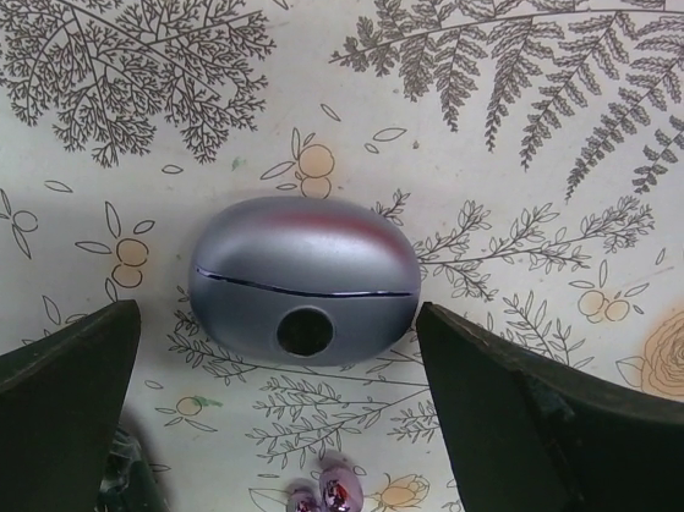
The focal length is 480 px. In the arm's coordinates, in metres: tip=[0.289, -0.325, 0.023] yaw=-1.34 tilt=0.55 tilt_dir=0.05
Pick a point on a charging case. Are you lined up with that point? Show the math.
Charging case: pixel (305, 277)
Going straight down, the gripper lands at: (278, 315)
Error right in the image: about 0.005 m
Error up in the image: about 0.021 m
Image right, in the arm's axes = (cos(yaw), sin(yaw)) = (cos(-1.34), sin(-1.34)) = (0.229, -0.973)
Image up, in the arm's axes = (-sin(yaw), cos(yaw)) = (0.973, 0.229)
Move = error right * image right + error up * image up = 0.005 * (0.229, -0.973) + 0.021 * (0.973, 0.229) = (0.022, 0.000) m
Goal = tip + move = (0.289, -0.325) + (0.022, 0.000) = (0.311, -0.325) m
Distance to move = sqrt(0.022^2 + 0.000^2) = 0.022 m
Lined up (within 0.02 m)? 0.022 >= 0.02, so no
